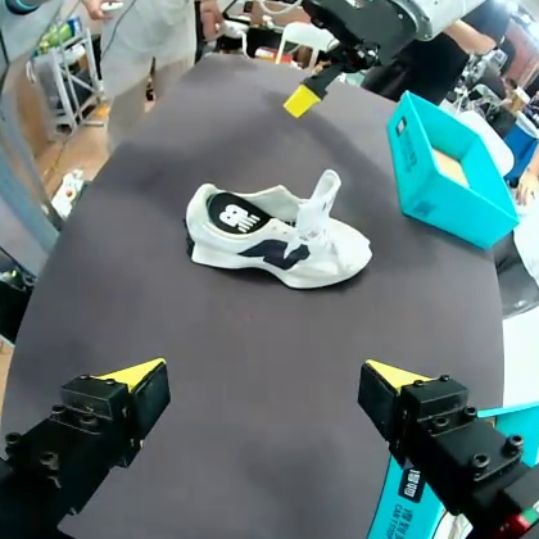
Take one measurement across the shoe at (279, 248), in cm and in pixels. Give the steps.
Real size: about 13.7 cm
Edges: (272, 188), (283, 281)
Apparent size = sqrt((283 - 272)^2 + (281 - 188)^2) = 94 px
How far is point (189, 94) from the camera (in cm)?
61.1
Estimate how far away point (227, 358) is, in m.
0.36
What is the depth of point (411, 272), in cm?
47.0
